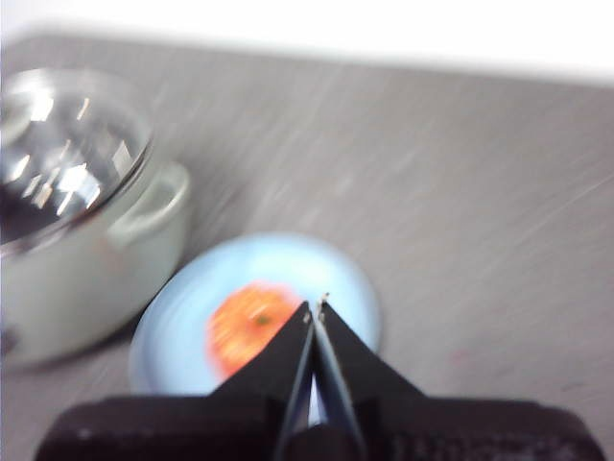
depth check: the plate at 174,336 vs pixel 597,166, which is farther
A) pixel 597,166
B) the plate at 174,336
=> A
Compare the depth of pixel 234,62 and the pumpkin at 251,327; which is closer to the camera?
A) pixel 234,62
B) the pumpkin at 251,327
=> B
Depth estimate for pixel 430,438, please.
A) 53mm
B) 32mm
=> A
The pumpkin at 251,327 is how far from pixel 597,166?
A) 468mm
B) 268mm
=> A
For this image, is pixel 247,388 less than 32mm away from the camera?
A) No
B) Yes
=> A
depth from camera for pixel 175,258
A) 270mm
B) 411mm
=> B
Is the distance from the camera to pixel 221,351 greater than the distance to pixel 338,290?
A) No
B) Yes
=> A
